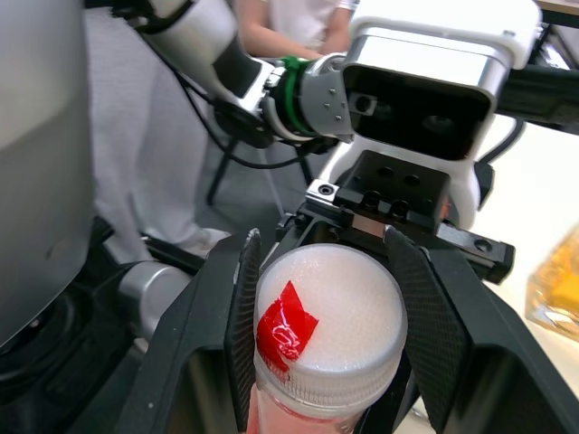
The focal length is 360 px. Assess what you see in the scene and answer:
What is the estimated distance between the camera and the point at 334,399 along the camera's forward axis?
79mm

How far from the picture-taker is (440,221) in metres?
0.13

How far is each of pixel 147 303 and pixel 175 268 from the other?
0.06m

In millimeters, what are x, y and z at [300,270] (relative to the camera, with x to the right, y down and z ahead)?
(3, 14, 90)

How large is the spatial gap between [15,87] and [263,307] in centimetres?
16.8

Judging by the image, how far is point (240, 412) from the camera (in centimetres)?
7.0

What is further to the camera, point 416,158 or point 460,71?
point 416,158

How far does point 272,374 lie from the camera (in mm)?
83

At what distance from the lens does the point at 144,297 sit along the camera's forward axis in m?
0.41

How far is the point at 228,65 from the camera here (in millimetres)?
286

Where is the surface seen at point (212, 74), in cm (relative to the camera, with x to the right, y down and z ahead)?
(-6.2, -11.4, 28.5)

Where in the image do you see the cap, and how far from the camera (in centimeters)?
(327, 330), 7.9 centimeters

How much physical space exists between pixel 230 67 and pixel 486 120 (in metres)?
0.24

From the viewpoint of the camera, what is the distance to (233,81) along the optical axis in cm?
29.8

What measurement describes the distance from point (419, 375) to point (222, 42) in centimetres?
26.8

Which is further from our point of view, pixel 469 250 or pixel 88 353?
pixel 88 353

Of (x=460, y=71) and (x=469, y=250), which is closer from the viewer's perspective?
(x=460, y=71)

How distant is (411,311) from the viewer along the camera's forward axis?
0.08 m
